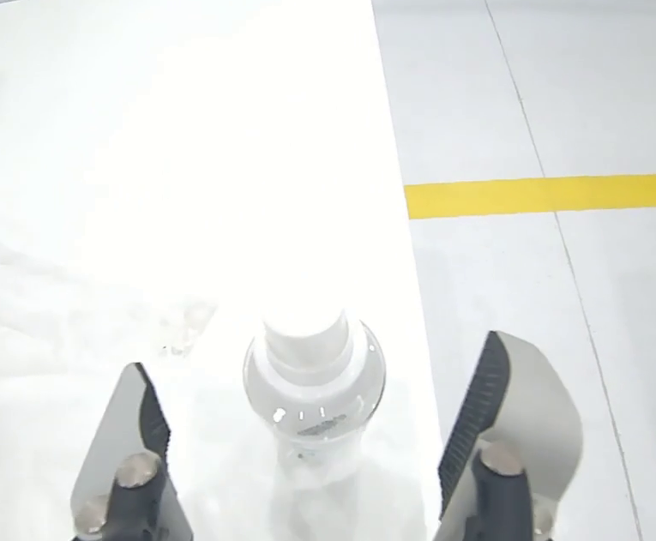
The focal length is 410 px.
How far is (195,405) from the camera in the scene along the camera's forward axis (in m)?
0.19

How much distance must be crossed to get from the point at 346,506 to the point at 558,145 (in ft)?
3.89

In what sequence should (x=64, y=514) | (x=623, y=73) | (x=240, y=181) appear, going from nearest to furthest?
(x=64, y=514) → (x=240, y=181) → (x=623, y=73)

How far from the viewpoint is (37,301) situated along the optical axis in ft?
0.72

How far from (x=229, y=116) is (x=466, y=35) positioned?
127.8 cm

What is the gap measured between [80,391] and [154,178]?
0.420 ft

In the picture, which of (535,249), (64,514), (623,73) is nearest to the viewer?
(64,514)

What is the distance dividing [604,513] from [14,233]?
92.3 cm

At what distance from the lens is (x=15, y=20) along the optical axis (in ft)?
1.08

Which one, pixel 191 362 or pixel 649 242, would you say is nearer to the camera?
pixel 191 362

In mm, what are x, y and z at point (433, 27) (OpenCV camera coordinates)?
(310, -713, 1315)

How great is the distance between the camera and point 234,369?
19.8 cm

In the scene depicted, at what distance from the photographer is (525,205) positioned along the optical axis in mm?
998

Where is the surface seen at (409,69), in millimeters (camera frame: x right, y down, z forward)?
(224, -553, 1232)

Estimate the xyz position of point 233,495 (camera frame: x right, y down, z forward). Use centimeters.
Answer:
(-4.4, 10.4, 17.3)

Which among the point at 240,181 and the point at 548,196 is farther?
the point at 548,196

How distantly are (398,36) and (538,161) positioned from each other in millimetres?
568

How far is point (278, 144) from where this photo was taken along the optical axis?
0.26m

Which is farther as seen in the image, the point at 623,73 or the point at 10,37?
the point at 623,73

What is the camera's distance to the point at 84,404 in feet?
0.63

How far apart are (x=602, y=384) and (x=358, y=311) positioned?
0.81m

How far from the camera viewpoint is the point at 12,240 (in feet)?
0.78

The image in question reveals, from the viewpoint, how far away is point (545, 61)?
125.9 centimetres
